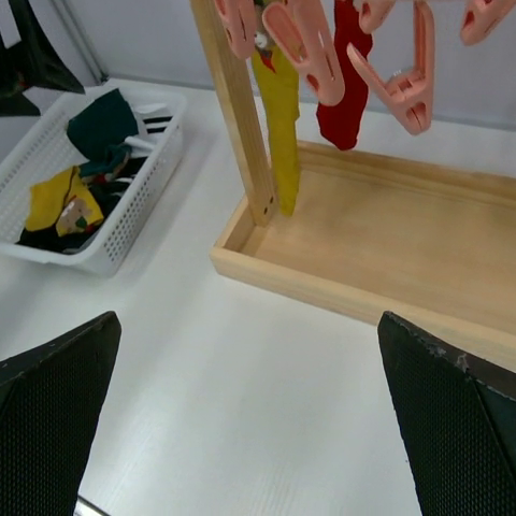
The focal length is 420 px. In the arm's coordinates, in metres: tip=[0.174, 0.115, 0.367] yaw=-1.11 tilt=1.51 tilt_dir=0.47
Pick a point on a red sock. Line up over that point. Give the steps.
Red sock: pixel (340, 120)
Where the gripper would land: (315, 482)
Offset right in the picture ≈ 0.068 m
Offset up in the picture ≈ 0.338 m
Picture right, in the arm's axes = (cos(yaw), sin(yaw)) = (cos(-1.11), sin(-1.11)) = (0.445, -0.896)
Picture up, in the arm's axes = (-sin(yaw), cos(yaw)) = (0.896, 0.445)
Move = offset right × picture right + offset up × picture up = 0.068 × (0.445, -0.896) + 0.338 × (0.896, 0.445) = (0.333, 0.089) m
Target = tip + move = (0.174, 0.115) + (0.333, 0.089) = (0.507, 0.204) m
Length of the move = √(0.333² + 0.089²) = 0.345 m
Lined up before the move (within 0.02 m)? 0.345 ≥ 0.02, so no
